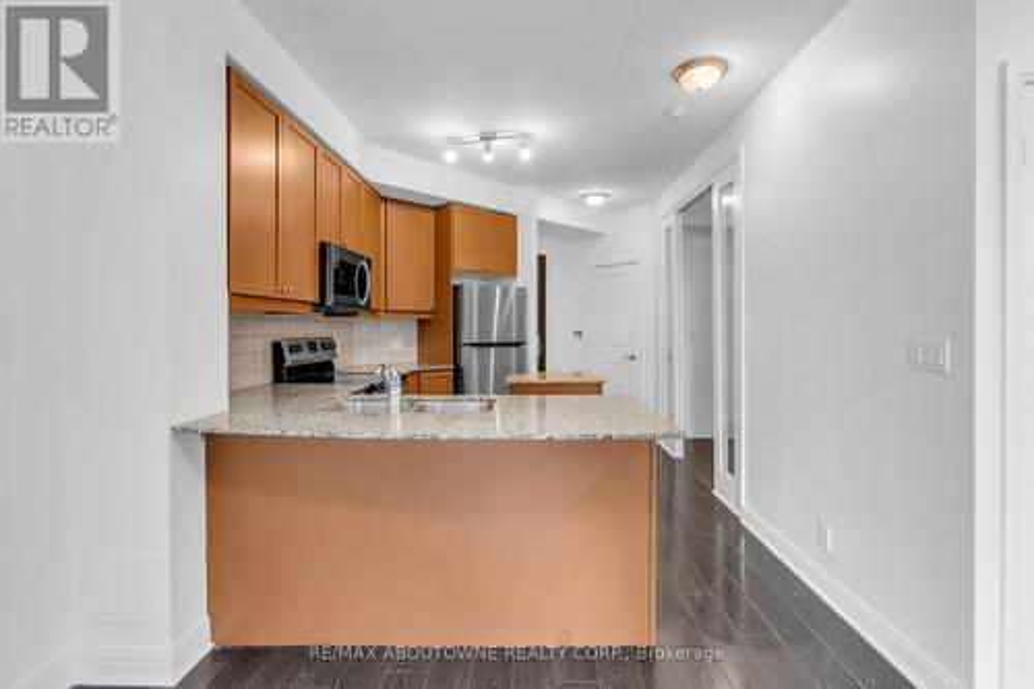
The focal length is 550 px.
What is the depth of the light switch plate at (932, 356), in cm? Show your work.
Endpoints: (907, 356), (951, 356)
True size ≈ 15.0 cm
Size in the image = 951 - 907 = 44 px
Depth = focal length × true size / size in the image = 550 × 15.0 / 44 = 187.5 cm
